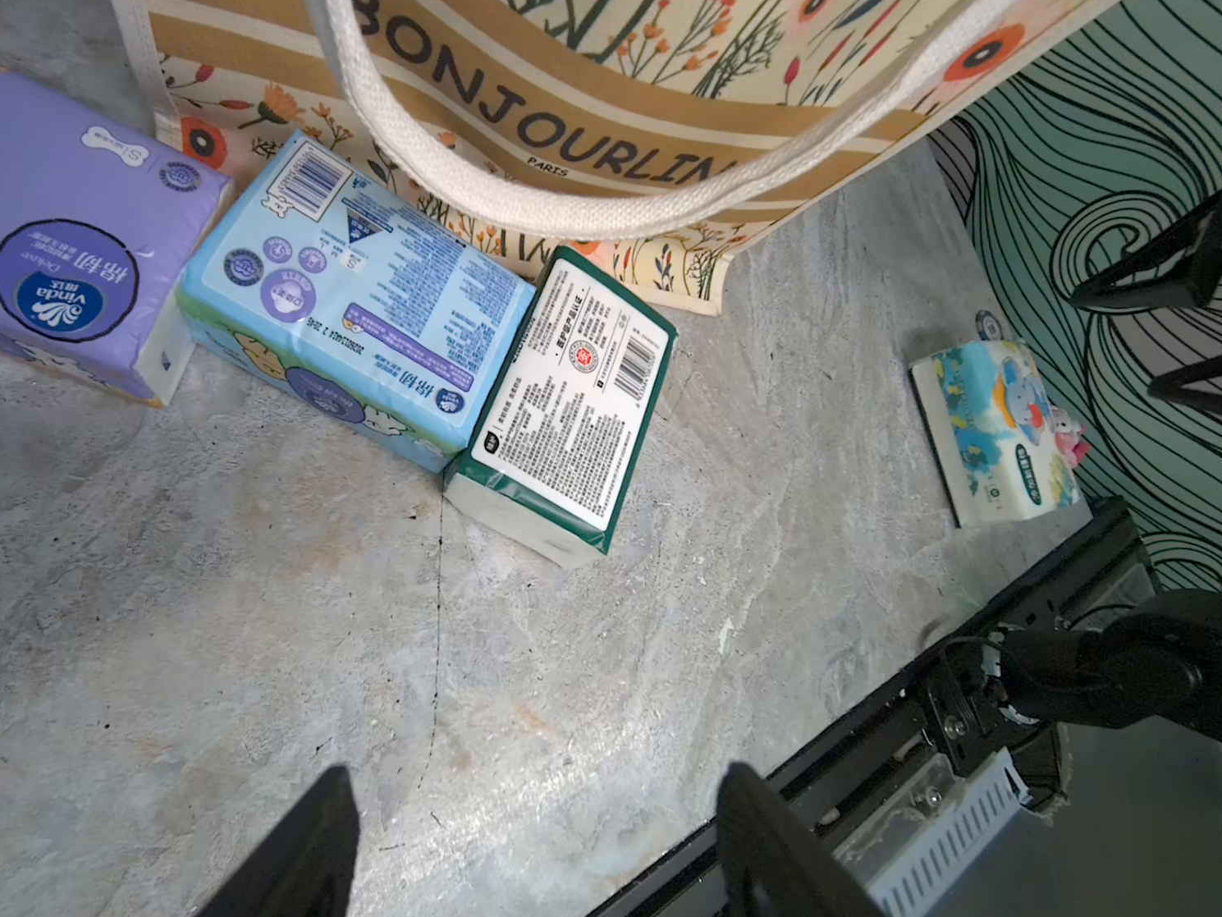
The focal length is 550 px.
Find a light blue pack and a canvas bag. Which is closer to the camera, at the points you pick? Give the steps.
Light blue pack: at (331, 290), depth ≈ 25.0 cm
Canvas bag: at (606, 81), depth ≈ 20.8 cm
Compare the depths: 20.8 < 25.0
Answer: canvas bag
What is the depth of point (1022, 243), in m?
0.61
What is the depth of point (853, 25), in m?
0.20
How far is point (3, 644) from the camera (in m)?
0.23
